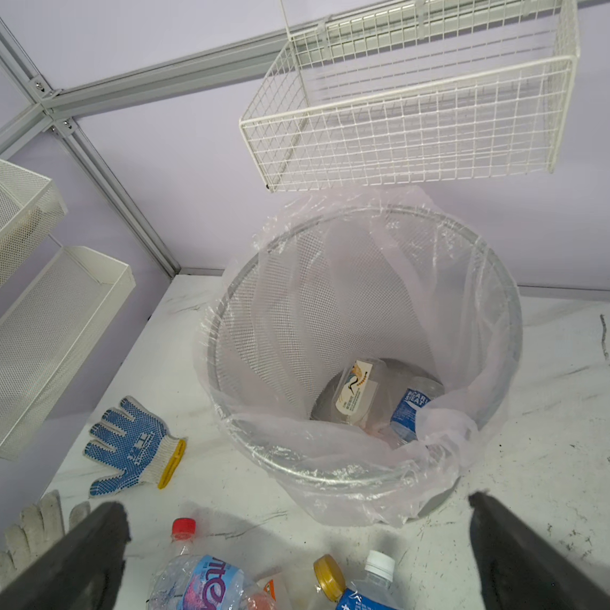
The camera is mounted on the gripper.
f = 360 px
| the bin near (502,333) left-right offset from the fingertips (cm; use signs: + is right) | +15.7 |
| fingertip plane to the white-label bottle near (358,389) (cm) | 32.3 |
| end effector advance needed to reach the bin near (502,333) (cm) | 16.7 |
